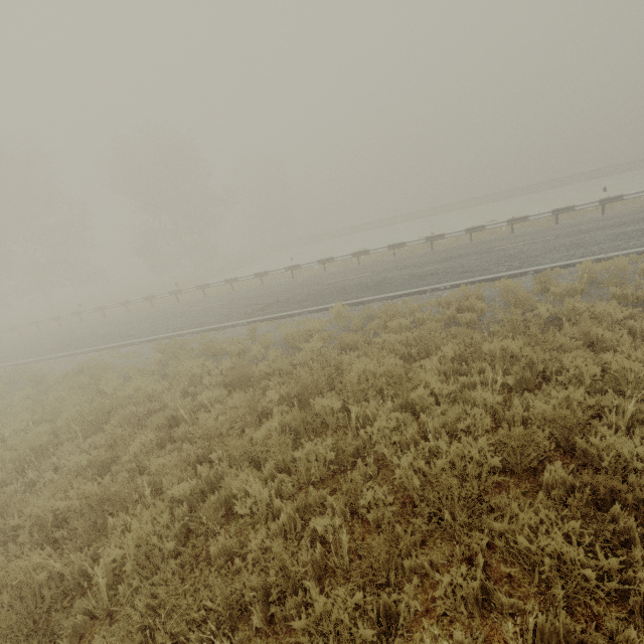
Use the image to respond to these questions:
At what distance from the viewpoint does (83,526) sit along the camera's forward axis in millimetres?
4324

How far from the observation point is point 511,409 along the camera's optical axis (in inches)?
182

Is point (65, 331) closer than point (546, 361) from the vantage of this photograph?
No

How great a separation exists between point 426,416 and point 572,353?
2623 mm

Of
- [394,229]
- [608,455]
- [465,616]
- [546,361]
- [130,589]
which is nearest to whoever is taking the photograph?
[465,616]

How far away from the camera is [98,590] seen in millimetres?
3719

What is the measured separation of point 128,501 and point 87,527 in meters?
0.53

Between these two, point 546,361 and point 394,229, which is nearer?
point 546,361

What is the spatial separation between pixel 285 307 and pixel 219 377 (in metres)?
5.44

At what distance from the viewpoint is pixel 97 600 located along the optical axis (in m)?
3.61

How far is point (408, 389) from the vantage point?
17.8ft

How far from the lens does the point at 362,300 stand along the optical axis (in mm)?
11305

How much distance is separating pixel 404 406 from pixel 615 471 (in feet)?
8.70

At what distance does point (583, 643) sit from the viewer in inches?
90.7

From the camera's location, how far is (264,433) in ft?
16.9

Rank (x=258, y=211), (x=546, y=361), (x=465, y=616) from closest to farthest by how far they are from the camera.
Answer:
1. (x=465, y=616)
2. (x=546, y=361)
3. (x=258, y=211)

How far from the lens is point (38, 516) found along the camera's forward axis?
4.82 metres

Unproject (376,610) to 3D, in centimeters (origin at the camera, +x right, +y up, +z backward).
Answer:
(47, -248, -277)

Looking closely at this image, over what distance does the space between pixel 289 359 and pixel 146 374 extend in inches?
189

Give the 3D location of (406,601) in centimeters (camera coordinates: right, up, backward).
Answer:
(69, -228, -263)
